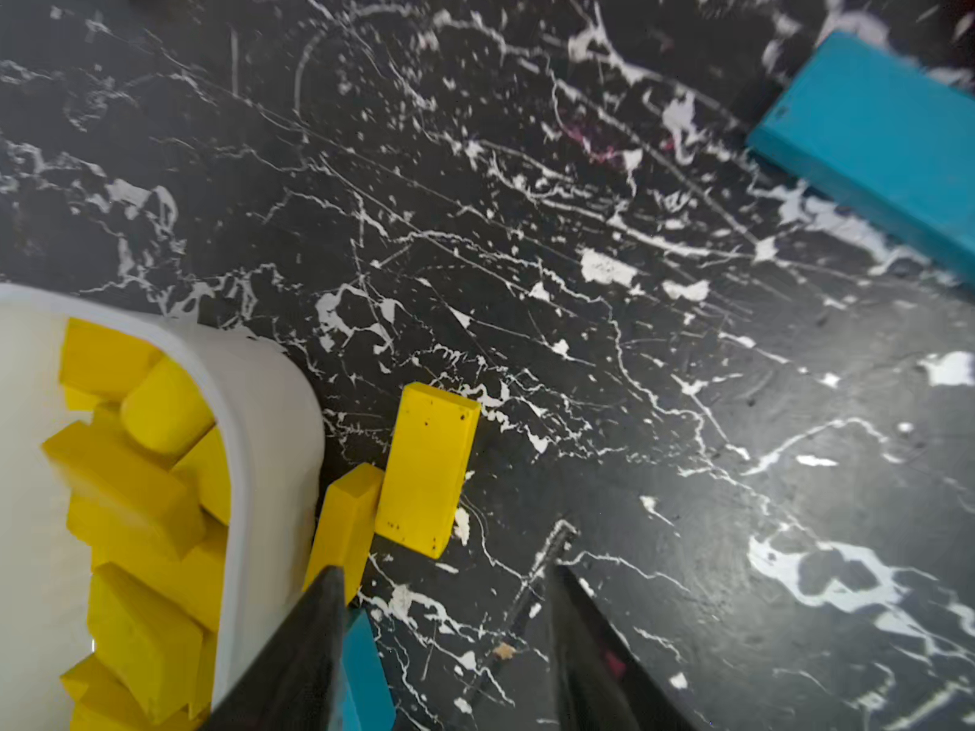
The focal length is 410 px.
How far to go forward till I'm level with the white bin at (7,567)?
About 69 mm.
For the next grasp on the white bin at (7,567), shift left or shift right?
Left.
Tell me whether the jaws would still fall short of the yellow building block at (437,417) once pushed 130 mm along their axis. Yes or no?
No.
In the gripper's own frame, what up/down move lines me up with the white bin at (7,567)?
Down 84 mm.
